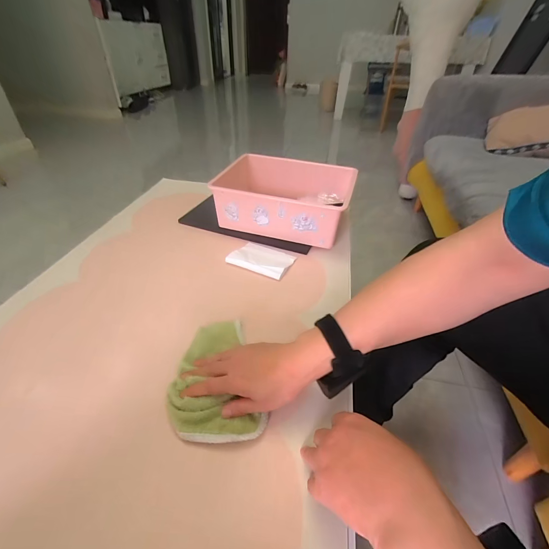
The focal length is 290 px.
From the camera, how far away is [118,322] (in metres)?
0.486

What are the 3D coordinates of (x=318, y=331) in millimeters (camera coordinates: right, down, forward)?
(50, 65, 335)

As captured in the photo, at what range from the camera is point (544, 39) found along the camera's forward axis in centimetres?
171.4

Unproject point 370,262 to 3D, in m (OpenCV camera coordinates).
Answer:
(0.425, -0.052, 1.301)

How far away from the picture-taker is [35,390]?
0.383m

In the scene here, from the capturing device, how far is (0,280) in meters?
1.144

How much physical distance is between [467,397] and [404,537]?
74.7 centimetres

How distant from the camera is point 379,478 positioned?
8.01 inches

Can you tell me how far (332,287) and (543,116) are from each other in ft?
3.960

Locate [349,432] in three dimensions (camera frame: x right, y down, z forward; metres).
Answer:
(0.063, 0.134, 0.248)

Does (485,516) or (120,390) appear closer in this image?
(120,390)

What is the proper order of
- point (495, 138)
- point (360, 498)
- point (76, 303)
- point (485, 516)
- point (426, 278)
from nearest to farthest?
point (360, 498) → point (426, 278) → point (76, 303) → point (485, 516) → point (495, 138)

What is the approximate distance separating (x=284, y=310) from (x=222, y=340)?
0.401 feet

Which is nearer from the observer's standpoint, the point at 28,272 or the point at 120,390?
the point at 120,390

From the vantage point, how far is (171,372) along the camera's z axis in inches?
16.50

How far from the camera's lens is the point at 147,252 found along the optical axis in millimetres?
636

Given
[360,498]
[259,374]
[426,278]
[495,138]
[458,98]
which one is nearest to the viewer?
[360,498]

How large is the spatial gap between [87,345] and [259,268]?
320 millimetres

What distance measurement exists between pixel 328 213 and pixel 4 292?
1315 mm

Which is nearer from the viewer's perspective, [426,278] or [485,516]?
[426,278]

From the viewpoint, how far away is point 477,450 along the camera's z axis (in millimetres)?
675

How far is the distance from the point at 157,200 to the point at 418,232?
1.240 metres

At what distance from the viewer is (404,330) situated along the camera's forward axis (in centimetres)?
30.8
